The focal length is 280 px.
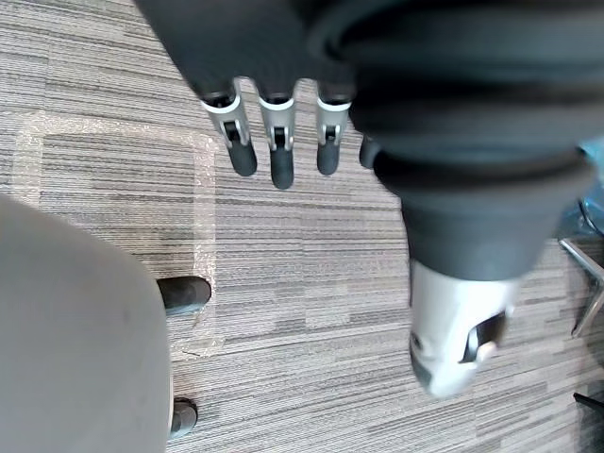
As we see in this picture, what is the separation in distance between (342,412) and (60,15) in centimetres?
97.2

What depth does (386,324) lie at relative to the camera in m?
0.704

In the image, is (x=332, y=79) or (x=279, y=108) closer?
(x=332, y=79)

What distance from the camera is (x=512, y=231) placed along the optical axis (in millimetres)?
63

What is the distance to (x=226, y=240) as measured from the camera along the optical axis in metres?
0.590

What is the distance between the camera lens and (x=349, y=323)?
0.669 metres

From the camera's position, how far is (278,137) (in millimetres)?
136

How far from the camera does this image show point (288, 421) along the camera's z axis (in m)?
0.596

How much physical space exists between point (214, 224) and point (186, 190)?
0.282 ft

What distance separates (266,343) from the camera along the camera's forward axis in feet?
1.955

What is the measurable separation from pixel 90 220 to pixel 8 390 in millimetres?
498

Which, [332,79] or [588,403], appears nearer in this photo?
[332,79]

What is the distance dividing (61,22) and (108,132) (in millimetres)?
220

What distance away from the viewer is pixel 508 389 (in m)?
0.834

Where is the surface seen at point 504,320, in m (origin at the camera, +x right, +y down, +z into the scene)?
(0.062, 0.028, 0.092)

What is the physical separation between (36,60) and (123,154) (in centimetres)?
21.2

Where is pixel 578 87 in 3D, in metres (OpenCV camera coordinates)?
(0.042, -0.023, 0.045)

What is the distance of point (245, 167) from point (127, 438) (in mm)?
152

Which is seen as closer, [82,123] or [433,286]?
[433,286]

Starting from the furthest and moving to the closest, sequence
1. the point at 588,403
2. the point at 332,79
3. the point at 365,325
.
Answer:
the point at 588,403 > the point at 365,325 > the point at 332,79

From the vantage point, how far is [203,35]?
6.8 centimetres

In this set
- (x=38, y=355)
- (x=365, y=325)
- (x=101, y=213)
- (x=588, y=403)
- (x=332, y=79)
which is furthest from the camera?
(x=588, y=403)

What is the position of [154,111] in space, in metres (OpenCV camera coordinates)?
(-0.310, -0.239, 0.566)
